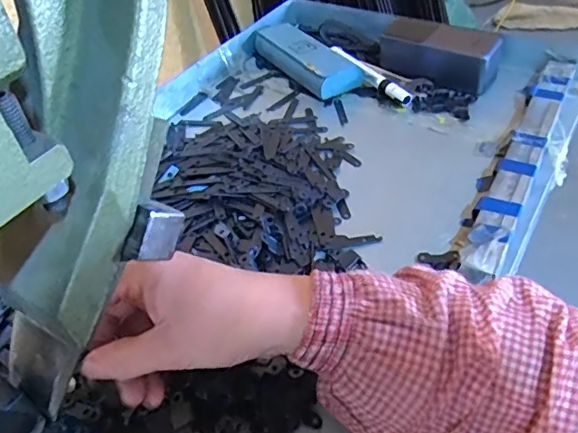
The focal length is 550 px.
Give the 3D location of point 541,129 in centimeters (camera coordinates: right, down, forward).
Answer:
(23.9, -8.2, 51.2)

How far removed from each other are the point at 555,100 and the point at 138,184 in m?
0.489

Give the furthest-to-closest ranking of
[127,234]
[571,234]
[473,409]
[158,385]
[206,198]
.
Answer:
[571,234] > [206,198] > [158,385] > [473,409] > [127,234]

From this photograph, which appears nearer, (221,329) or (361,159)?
(221,329)

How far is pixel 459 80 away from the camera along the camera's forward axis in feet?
1.987

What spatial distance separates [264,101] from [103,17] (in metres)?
0.449

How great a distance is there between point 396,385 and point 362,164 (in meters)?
0.280

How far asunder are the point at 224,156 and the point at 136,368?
280 mm

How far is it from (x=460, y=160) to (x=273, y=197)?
0.619 feet

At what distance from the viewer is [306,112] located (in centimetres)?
60.4

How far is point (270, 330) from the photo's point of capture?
29.3 cm

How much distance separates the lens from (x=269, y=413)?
0.349 m

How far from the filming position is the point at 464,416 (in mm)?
291

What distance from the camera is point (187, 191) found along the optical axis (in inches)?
20.07

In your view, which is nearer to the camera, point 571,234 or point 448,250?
point 448,250

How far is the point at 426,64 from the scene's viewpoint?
620 millimetres

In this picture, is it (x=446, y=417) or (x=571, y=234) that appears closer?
(x=446, y=417)

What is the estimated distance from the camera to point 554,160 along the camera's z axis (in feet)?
1.688

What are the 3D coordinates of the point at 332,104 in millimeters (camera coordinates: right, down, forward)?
(49, -127, 614)

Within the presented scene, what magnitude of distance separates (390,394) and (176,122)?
41.9 cm

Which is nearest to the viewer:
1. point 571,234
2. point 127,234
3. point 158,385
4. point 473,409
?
point 127,234

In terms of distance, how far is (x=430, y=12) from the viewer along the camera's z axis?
1.758 meters

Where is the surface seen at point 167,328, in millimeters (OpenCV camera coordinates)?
(-65, 59, 293)
